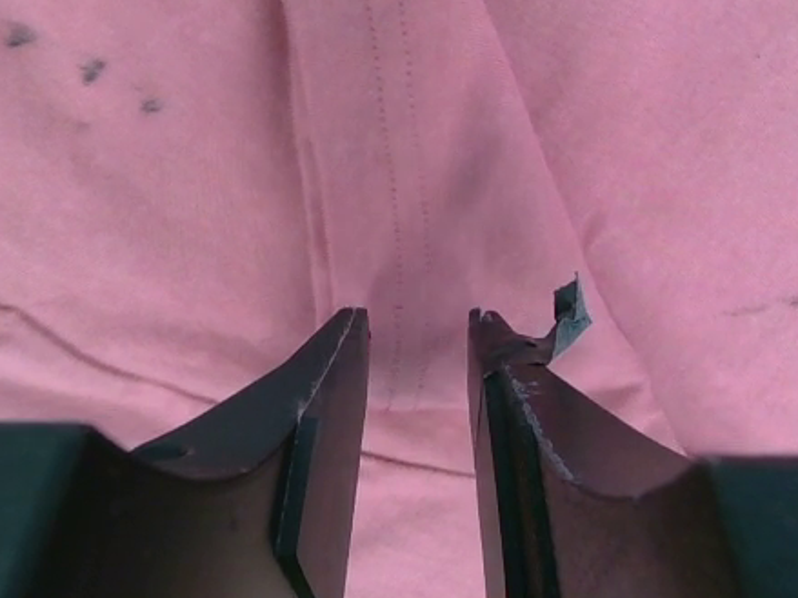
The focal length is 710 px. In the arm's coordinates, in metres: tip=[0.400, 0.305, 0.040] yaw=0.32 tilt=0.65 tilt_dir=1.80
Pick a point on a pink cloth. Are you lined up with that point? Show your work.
Pink cloth: at (677, 57)
Where the gripper would land if lowered vertically: (412, 310)
Error right in the picture ≈ 0.060 m
Error up in the picture ≈ 0.056 m
Picture right, in the arm's axes = (cos(yaw), sin(yaw)) = (cos(0.32), sin(0.32)) = (0.949, 0.315)
Picture up, in the arm's axes = (-sin(yaw), cos(yaw)) = (-0.315, 0.949)
Move = error right × picture right + error up × picture up = 0.060 × (0.949, 0.315) + 0.056 × (-0.315, 0.949) = (0.039, 0.072) m
Target = tip + move = (0.400, 0.305) + (0.039, 0.072) = (0.439, 0.377) m
Distance to move = √(0.039² + 0.072²) = 0.082 m
Lined up (within 0.02 m)? 0.082 ≥ 0.02, so no
